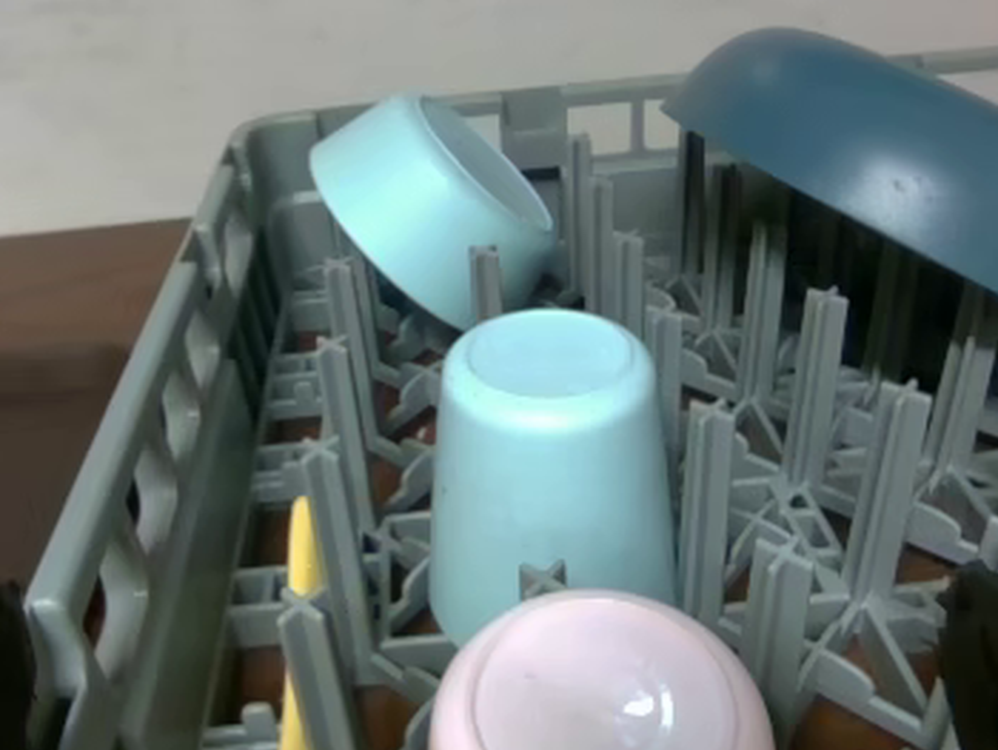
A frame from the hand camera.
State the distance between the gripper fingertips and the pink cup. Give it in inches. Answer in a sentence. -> It's 2.7 inches.
